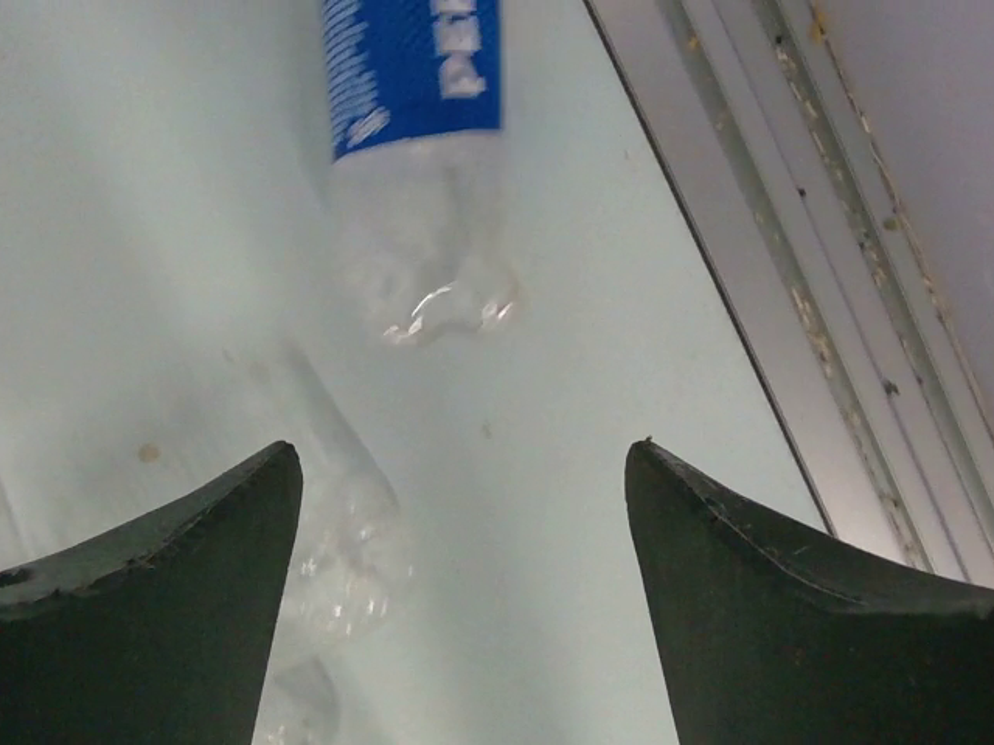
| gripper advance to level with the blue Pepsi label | 124mm |
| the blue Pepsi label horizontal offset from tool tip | left by 15mm |
